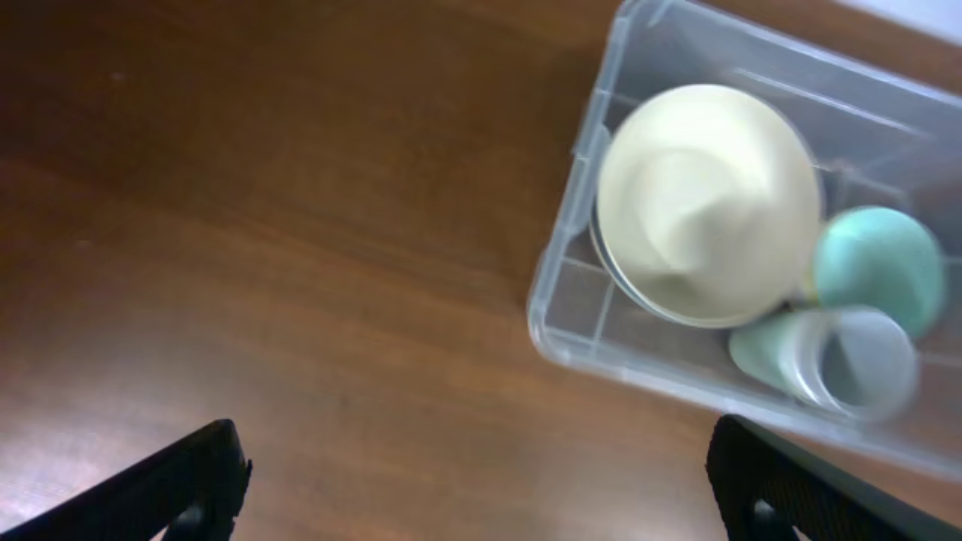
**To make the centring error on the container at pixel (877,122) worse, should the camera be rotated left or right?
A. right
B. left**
B.

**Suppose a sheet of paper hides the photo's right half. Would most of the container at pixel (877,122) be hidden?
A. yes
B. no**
A.

